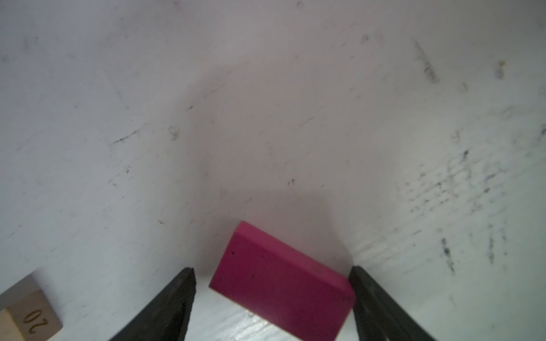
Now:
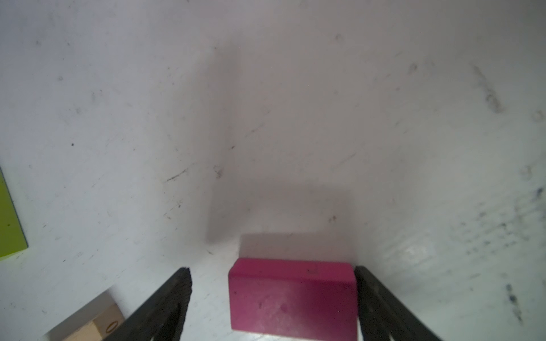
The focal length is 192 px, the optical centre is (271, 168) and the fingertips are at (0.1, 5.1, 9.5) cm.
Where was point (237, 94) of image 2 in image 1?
[197, 51]
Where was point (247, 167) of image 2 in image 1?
[205, 129]
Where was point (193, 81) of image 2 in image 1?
[149, 34]
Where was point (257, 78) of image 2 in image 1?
[218, 37]
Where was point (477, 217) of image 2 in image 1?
[418, 177]
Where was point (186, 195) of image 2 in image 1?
[136, 159]
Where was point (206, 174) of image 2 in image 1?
[160, 136]
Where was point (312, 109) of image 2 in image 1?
[273, 72]
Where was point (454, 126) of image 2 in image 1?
[399, 94]
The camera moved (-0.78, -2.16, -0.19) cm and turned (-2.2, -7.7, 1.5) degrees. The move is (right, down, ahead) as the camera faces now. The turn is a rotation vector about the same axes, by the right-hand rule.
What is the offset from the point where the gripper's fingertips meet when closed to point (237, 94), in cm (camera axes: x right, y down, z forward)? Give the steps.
In image 1: (197, 51)
Lens distortion: small
Without the rotation = (197, 51) rotated by (2.2, 7.7, -1.5) degrees = (221, 48)
Disparity in y = 48 - 94 = -46 px
Pixels from centre = 48 - 168 = -120 px
Depth = (focal length * move down - pixels from centre * move ahead) / disparity = (192 * (-2.16) - (-120) * (-0.19)) / (-46) = (-414.72 - 22.8) / (-46) = -437.52 / (-46) = 9.5 cm
Right of the camera ~ -1.7 cm
Down from the camera ~ -3.4 cm
Offset = (right, down, depth) - fingertips = (-1.7, -3.4, 9.5) - (0.1, 5.1, 9.5) = (-1.8, -8.5, 0.0) cm
Would the fingertips close on that exact spot? no
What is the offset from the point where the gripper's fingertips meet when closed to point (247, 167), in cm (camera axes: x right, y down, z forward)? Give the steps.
In image 1: (205, 129)
Lens distortion: small
Without the rotation = (205, 129) rotated by (2.2, 7.7, -1.5) degrees = (231, 124)
Disparity in y = 124 - 167 = -43 px
Pixels from centre = 124 - 168 = -44 px
Depth = (focal length * move down - pixels from centre * move ahead) / disparity = (192 * (-2.16) - (-44) * (-0.19)) / (-43) = (-414.72 - 8.36) / (-43) = -423.08 / (-43) = 9.8 cm
Right of the camera = (x - centre x) * depth / focal length = (247 - 271) * 9.8 / 192 = -1.2 cm
Down from the camera = (y - centre y) * depth / focal length = (167 - 168) * 9.8 / 192 = -0.1 cm
Offset = (right, down, depth) - fingertips = (-1.2, -0.1, 9.8) - (0.1, 5.1, 9.5) = (-1.3, -5.2, 0.3) cm
Would the fingertips close on that exact spot? no
